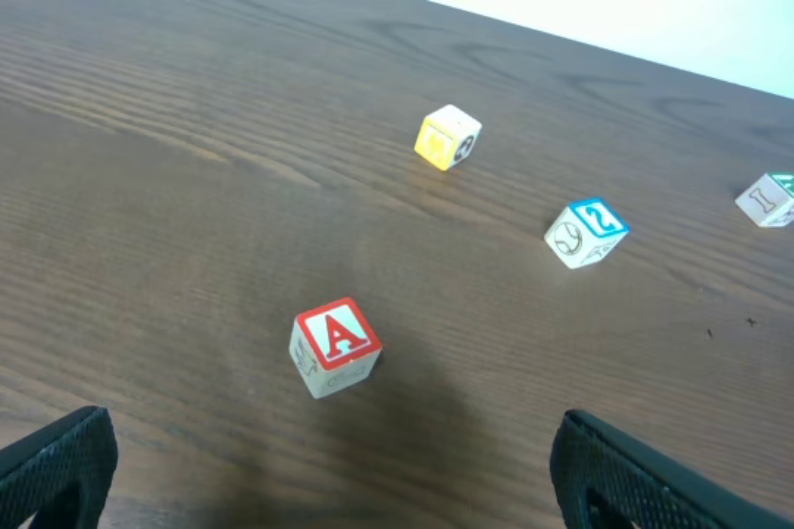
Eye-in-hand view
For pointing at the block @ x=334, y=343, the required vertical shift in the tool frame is down.
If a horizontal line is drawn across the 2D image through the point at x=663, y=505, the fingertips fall above it.
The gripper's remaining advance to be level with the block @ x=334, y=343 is 100 millimetres.
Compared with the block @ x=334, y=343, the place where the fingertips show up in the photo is lower.
